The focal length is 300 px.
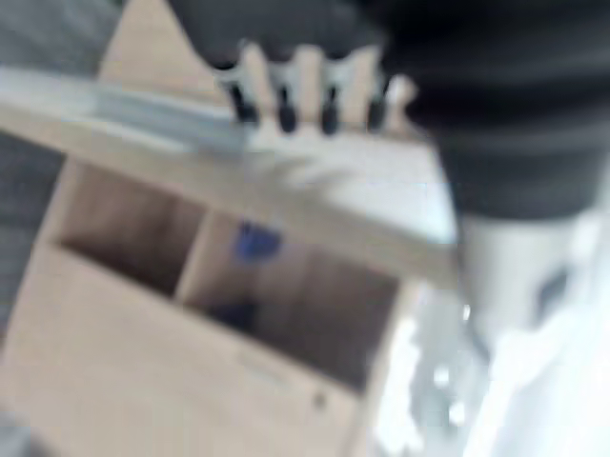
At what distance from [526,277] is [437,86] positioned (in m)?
0.08

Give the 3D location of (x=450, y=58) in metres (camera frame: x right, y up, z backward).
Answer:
(0.029, 0.039, -0.063)

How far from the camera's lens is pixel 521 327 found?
13.0 cm

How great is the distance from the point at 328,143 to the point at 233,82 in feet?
0.43

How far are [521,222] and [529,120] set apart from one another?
2.6 centimetres

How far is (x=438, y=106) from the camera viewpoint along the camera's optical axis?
7.0 centimetres

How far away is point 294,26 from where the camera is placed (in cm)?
8.9

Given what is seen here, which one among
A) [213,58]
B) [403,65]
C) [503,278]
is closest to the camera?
[403,65]

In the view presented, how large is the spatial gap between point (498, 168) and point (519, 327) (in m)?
0.09

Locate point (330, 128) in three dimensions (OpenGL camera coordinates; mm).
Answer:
(10, 65, -165)

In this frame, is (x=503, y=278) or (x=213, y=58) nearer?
(x=503, y=278)

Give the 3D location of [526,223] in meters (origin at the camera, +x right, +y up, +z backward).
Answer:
(0.054, 0.006, -0.075)

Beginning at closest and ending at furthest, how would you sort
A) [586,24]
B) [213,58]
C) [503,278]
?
[586,24] → [503,278] → [213,58]

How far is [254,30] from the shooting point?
0.298 ft

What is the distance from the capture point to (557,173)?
0.217 ft

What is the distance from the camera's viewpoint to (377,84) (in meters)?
0.11

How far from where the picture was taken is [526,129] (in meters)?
0.06

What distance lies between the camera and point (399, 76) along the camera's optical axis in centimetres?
7.3

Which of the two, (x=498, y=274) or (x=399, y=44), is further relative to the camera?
(x=498, y=274)

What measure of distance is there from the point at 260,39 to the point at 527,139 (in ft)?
0.26

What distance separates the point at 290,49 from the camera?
0.10 metres

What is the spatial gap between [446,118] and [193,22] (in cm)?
8.1

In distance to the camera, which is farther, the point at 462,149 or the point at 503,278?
the point at 503,278
